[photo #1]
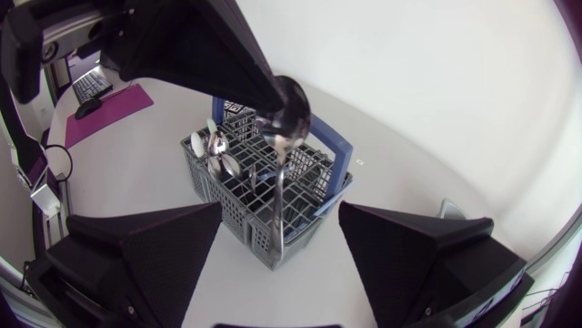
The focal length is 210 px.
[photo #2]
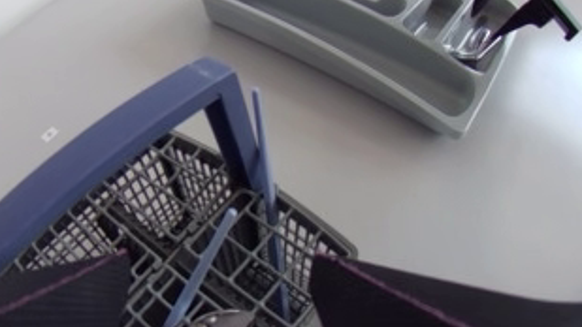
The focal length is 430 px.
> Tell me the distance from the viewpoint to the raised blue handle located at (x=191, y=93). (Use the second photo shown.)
5.7 inches.
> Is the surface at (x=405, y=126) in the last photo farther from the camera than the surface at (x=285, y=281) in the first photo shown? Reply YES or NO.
YES.
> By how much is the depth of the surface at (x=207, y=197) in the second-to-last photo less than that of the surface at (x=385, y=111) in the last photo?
4.0 inches.
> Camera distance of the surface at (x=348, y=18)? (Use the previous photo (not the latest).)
22.9 inches.
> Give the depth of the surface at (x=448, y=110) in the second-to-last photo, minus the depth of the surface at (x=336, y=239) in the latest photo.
11.2 inches.
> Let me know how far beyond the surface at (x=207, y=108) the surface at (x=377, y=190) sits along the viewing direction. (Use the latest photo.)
7.8 inches.
